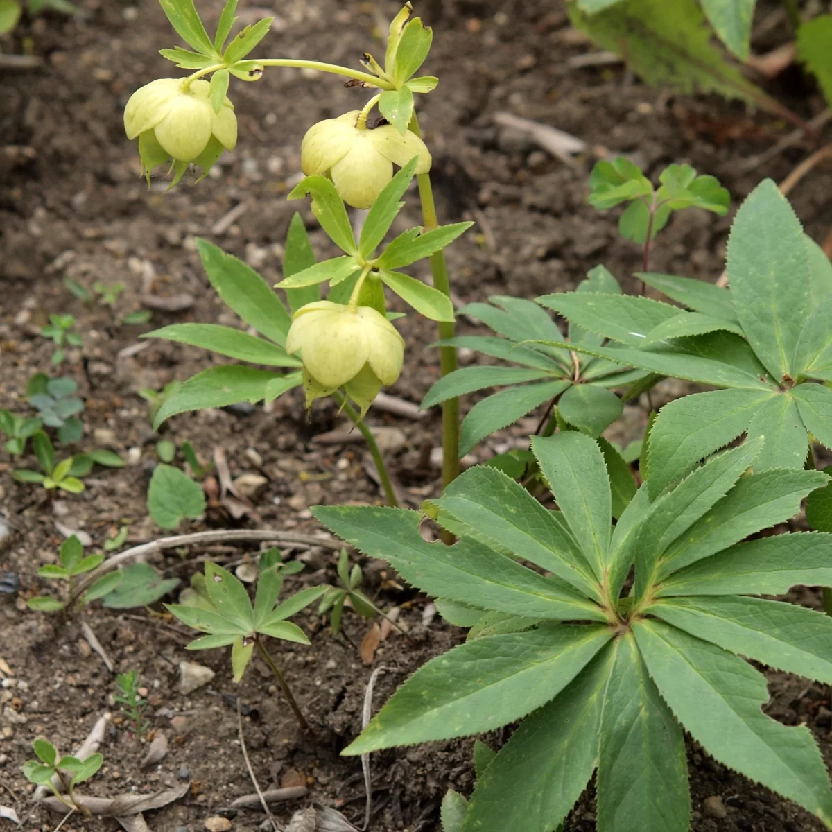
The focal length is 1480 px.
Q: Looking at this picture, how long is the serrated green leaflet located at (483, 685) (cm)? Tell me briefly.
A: It comes to about 8.6 centimetres.
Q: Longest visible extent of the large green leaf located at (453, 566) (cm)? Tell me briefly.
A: 9.7 centimetres or so.
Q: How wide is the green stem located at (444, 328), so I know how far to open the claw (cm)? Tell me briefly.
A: 0.5 centimetres
